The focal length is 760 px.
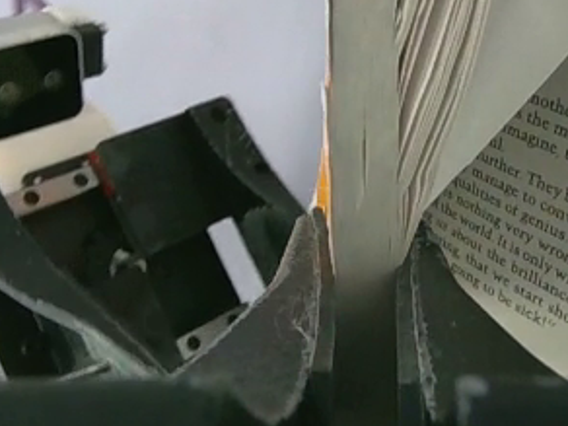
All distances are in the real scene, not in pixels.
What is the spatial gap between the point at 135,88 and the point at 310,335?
0.79m

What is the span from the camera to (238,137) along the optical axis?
329mm

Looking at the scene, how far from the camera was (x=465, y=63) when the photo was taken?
0.13 meters

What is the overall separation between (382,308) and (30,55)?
23.4 centimetres

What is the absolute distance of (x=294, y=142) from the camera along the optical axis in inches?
35.66

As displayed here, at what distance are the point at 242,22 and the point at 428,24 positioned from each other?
74.3 centimetres

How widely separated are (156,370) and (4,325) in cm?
7.0

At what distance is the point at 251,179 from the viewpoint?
31.4 centimetres

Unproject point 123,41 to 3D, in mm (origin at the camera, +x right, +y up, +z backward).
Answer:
(-171, 185, -830)

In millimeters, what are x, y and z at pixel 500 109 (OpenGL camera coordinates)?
(40, 19, -136)

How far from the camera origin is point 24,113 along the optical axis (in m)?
0.32

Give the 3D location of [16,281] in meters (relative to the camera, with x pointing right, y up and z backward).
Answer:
(-0.086, -0.021, -0.264)

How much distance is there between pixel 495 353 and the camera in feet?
0.27

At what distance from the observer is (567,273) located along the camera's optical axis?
15.8cm

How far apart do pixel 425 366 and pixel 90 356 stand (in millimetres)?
197

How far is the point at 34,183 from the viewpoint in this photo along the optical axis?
312 mm

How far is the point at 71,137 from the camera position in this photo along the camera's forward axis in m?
0.33

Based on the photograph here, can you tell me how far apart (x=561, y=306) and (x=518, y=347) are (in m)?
0.09
